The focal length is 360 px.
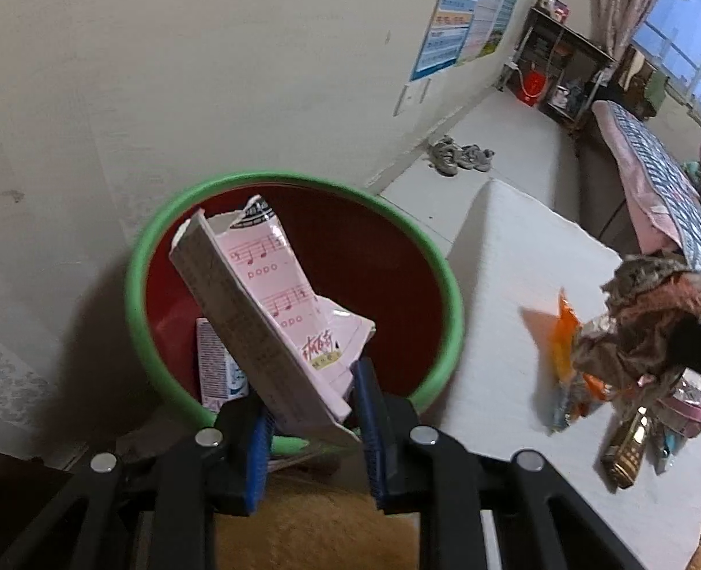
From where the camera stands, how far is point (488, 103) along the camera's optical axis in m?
1.876

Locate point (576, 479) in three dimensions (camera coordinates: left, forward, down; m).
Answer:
(-0.207, 0.235, 0.172)

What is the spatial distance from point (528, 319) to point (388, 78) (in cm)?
55.2

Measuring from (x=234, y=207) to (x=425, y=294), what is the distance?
7.18 inches

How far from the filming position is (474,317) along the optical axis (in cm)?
30.5

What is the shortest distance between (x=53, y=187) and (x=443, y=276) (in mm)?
320

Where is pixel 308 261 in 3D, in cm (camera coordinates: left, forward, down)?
(4.4, 37.2, -2.5)

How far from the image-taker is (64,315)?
0.278 m

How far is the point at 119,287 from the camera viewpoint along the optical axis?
338mm

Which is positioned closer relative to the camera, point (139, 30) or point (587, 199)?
point (139, 30)

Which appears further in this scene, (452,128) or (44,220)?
(452,128)

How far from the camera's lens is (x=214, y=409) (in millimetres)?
353

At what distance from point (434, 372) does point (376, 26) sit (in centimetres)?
52.0

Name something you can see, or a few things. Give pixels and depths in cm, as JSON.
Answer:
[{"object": "small white box", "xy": [221, 368], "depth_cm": 36.0}]

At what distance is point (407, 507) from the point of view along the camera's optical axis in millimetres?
67

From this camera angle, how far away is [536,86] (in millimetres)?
2065

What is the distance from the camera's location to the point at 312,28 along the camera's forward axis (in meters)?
0.343

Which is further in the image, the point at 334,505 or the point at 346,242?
the point at 346,242
